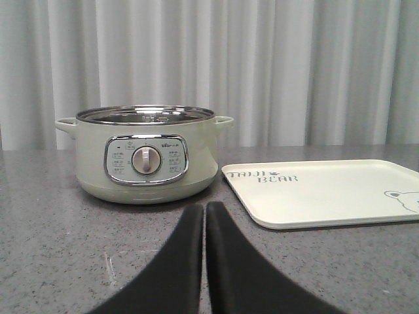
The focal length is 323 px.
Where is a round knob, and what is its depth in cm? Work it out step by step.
Position in the image: (146, 160)
Edge pixels: (131, 161), (160, 161)
Apparent size = 160 − 131 = 29 px
Real size ≈ 3.9 cm
Distance = focal length × real size / apparent size = 323 × 3.9 / 29 = 43.4 cm
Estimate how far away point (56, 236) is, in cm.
41.7
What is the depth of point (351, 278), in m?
0.336
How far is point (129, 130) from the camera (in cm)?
45.3
